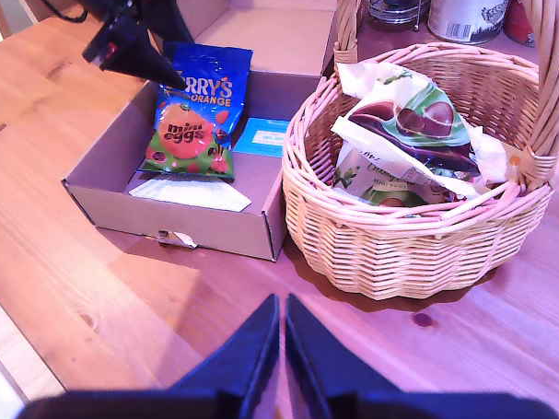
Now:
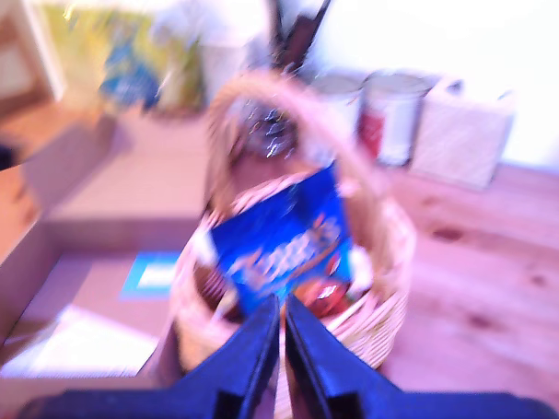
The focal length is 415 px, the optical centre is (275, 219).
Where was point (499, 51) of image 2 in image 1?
out of view
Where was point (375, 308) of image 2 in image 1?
[519, 196]
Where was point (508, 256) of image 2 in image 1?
out of view
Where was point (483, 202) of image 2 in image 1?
out of view
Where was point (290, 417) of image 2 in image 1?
[393, 299]
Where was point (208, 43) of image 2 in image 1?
out of view
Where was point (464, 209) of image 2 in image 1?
out of view
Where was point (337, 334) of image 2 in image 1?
[471, 219]
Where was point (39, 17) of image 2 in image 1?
out of view
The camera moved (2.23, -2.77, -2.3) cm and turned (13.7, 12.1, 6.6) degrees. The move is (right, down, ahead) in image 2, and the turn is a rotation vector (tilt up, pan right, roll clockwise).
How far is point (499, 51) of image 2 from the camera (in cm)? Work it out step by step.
Match in image 1: out of view, so can't triangulate
Estimated depth ~ 58.3 cm
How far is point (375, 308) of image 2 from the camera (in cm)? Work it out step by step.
Match in image 1: (519, 196)
Lens distortion: small
Corrected for the turn = (519, 196) rotated by (-13.7, -12.1, -6.6) degrees = (416, 273)
Shift in x = 416 - 375 = 41 px
Pixels from centre = 416 - 275 = 141 px
Depth = (focal length * move right - pixels from centre * move ahead) / shift = (415 * 2.23 - 141 * (-2.3)) / 41 = (925.45 - (-324.3)) / 41 = 1249.75 / 41 = 30.5 cm
